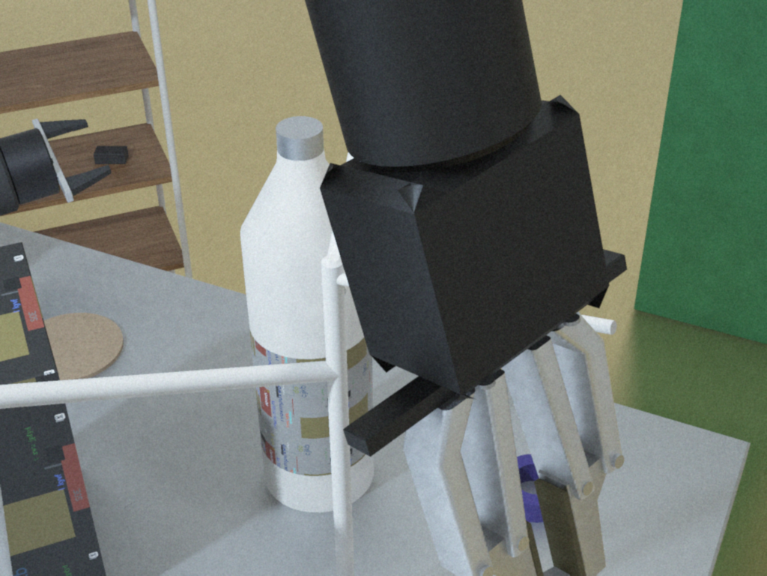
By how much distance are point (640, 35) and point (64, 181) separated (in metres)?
3.07

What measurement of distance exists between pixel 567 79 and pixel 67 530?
3.01m

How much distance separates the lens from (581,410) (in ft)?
1.14

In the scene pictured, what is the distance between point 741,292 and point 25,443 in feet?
6.63

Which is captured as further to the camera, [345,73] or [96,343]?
[96,343]

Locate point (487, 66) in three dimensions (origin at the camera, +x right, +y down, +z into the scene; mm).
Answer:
(24, -50, 258)

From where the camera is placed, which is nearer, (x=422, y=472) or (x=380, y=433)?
(x=380, y=433)

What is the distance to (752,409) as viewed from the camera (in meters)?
2.33

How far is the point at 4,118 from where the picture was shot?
3363 mm

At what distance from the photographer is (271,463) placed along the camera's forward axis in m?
0.86

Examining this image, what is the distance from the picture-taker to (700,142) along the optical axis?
90.59 inches

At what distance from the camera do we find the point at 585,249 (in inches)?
11.99

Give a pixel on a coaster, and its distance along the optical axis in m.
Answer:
(83, 344), 1.031 m

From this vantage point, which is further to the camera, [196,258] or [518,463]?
[196,258]

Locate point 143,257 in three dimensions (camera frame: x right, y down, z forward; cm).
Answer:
(-44.9, -5.7, 211.8)

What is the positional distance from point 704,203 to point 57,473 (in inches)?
74.66

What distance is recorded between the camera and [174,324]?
106.0 cm

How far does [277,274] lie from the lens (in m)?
0.74
